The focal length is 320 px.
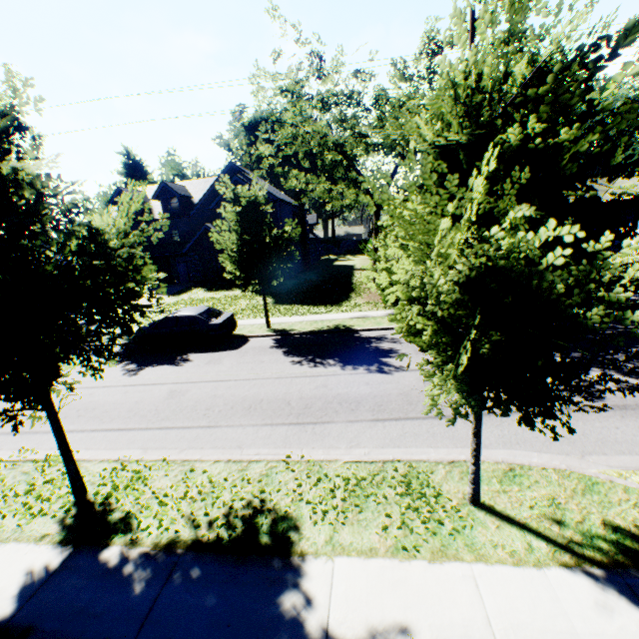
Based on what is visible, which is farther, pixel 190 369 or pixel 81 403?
pixel 190 369

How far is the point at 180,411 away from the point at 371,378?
565 centimetres

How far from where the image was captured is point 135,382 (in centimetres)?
1140

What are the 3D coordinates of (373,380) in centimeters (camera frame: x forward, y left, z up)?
(967, -165, -186)

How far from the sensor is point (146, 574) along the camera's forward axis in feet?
14.5

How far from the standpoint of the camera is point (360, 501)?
5191 millimetres

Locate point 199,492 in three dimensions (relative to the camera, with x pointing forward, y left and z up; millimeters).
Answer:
(5746, 2164, -3115)

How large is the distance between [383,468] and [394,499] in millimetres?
726

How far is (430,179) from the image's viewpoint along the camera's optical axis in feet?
8.13

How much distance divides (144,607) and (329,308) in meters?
16.7

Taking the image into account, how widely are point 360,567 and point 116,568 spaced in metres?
3.46

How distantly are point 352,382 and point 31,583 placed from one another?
24.5 feet

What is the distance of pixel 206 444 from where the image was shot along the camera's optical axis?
7.39m

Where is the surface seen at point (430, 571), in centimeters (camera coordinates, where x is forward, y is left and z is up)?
(407, -142, -321)

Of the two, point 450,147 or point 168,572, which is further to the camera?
point 168,572

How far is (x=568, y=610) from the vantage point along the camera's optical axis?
3531mm

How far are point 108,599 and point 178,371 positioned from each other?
8.47 metres

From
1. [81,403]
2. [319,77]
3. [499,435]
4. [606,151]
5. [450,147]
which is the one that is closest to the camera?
[606,151]

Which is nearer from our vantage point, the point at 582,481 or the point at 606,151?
the point at 606,151

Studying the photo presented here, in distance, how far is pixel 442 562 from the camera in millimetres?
4168

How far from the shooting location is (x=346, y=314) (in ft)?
58.5

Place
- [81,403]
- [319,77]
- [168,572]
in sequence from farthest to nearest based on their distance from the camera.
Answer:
1. [319,77]
2. [81,403]
3. [168,572]

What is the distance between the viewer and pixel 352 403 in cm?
849
